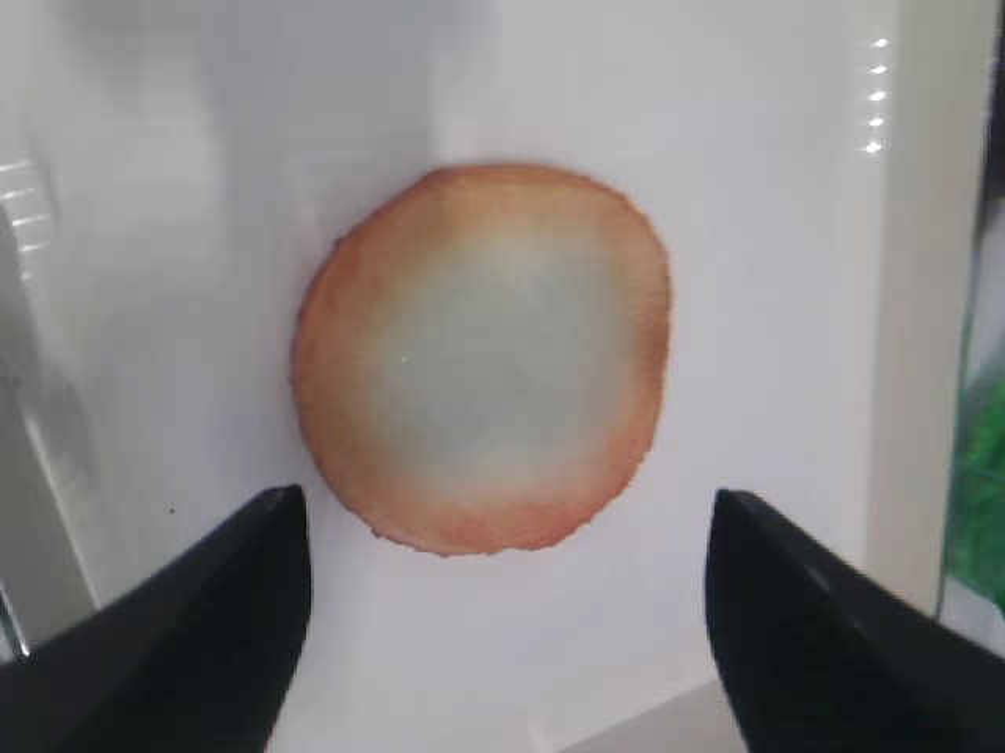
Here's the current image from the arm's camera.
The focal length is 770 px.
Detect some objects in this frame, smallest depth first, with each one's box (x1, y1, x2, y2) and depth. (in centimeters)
white plastic tray: [0, 0, 901, 753], 15.5 cm
round orange-rimmed disc: [294, 165, 671, 554], 17.9 cm

